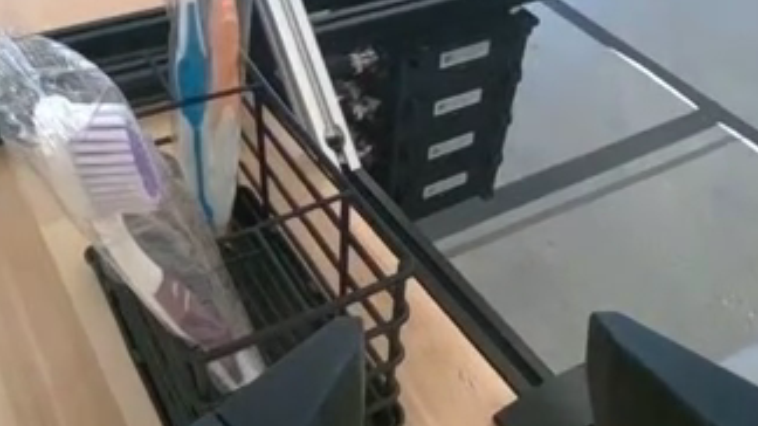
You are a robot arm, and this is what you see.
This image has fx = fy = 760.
(1) Is the separation between the small black holder at [302, 268] and the tool tip below 100 mm?
(A) No
(B) Yes
Solution: (A) No
